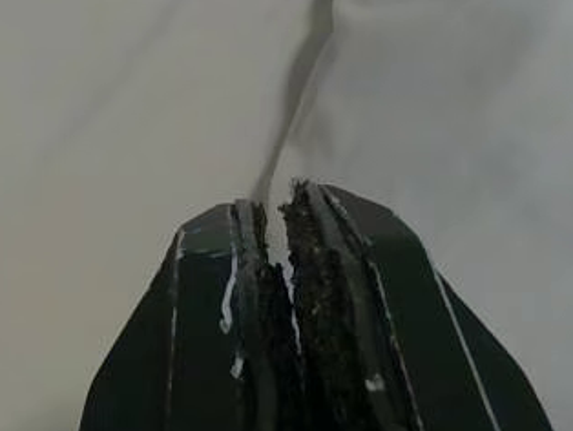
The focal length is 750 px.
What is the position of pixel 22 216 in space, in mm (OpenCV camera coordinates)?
(-127, 1, 350)

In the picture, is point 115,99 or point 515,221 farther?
point 115,99

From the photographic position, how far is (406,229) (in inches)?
3.32

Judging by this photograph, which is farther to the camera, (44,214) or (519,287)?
(44,214)

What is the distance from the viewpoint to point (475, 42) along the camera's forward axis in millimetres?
284

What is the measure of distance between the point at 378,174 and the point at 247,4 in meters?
0.186

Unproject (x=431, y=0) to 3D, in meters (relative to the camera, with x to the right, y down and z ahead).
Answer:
(0.060, -0.089, 0.313)

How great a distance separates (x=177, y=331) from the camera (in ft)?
0.234

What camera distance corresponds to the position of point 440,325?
0.235 feet

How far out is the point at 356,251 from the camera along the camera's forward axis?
0.261 feet

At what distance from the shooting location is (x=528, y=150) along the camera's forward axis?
25.5 centimetres

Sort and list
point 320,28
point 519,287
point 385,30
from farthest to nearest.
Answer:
point 320,28
point 385,30
point 519,287

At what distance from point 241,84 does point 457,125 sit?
0.159 metres

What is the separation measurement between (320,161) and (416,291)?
0.259m

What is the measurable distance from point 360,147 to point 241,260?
23.4 centimetres

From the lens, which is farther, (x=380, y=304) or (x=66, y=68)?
(x=66, y=68)

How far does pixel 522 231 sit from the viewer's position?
0.248 meters

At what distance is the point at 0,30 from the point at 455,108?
0.867ft

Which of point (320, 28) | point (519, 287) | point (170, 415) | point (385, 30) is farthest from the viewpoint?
point (320, 28)

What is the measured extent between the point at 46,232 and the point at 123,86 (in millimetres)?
94

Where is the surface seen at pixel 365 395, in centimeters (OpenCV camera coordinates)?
(0.7, 1.5, 6.6)

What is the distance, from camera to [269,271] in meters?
0.083

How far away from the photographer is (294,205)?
9.4 centimetres
